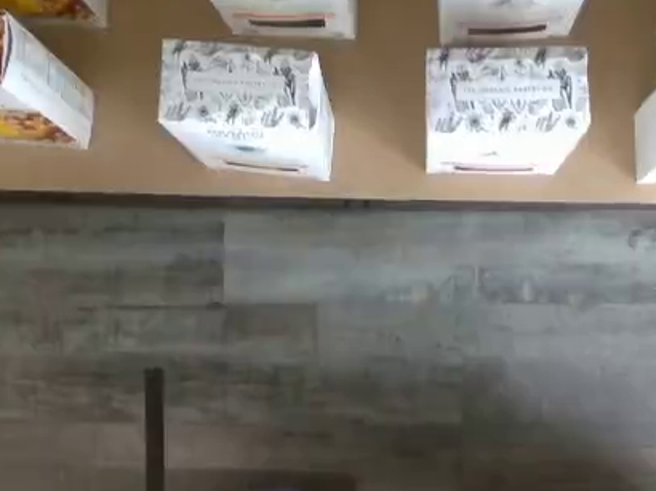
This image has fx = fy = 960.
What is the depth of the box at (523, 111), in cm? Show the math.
Real span ~ 12.1 cm
Edge pixels: (428, 111), (589, 111)
Span in pixels = 589 - 428 = 161 px
Distance = focal length * real span / span in pixels = 960 * 12.1 / 161 = 72.1 cm
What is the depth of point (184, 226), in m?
1.01
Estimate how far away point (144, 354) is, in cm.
100.5
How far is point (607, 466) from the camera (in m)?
0.96
